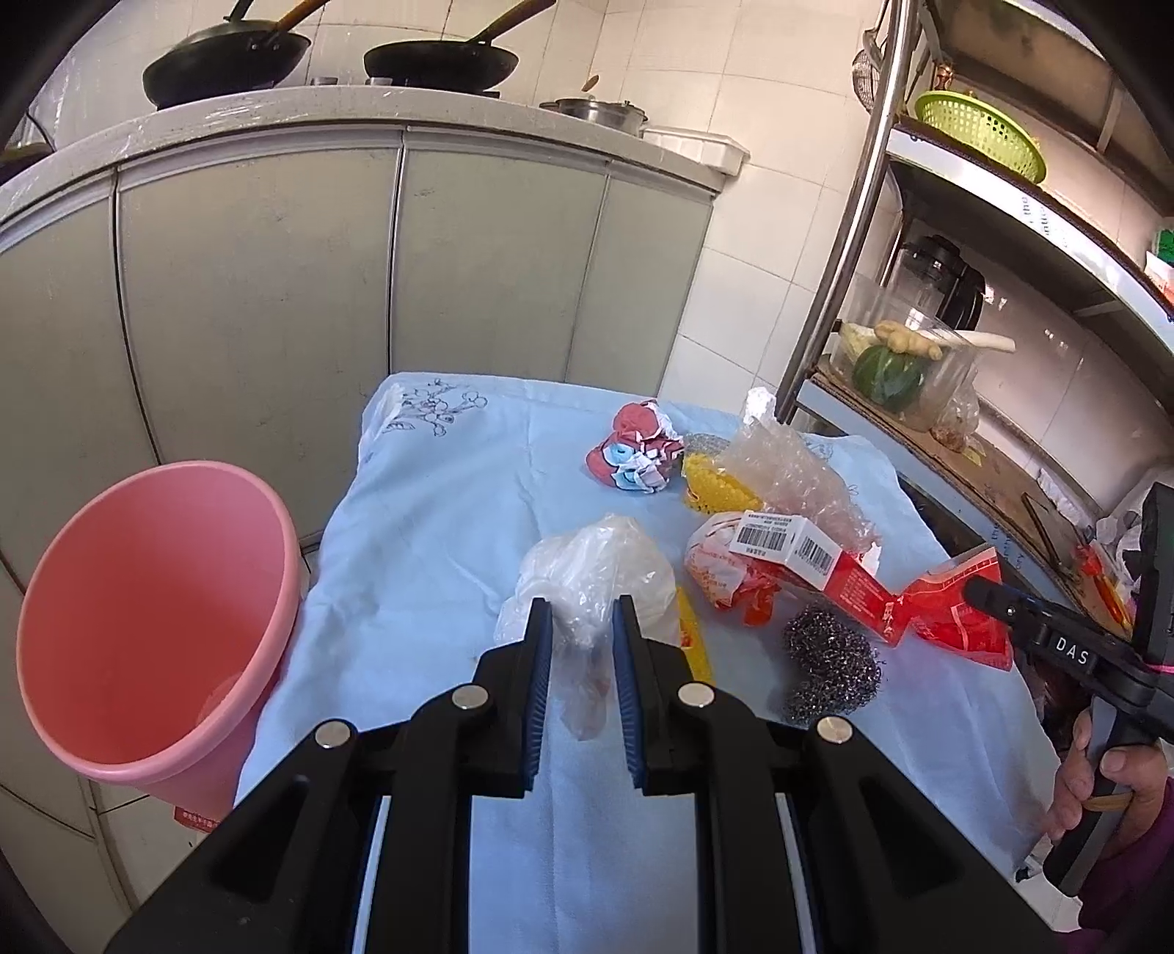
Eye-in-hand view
**What's the actual width across the red-white paper wad seen at (634, 448)?
1: 5.5 centimetres
2: 2.6 centimetres**
1

**Determine whether the steel wool ball seen at (833, 664) or the red-white paper wad seen at (634, 448) is closer to the camera.
1: the red-white paper wad
2: the steel wool ball**
2

**The blue tablecloth seen at (456, 529) to the steel wool ball seen at (833, 664), how far?
1: 33.9 centimetres
2: 21.8 centimetres**
2

**How much distance separates the camera from the blue tablecloth seen at (456, 529)?
1: 38.4 centimetres
2: 25.5 centimetres
3: 57.8 centimetres**
2

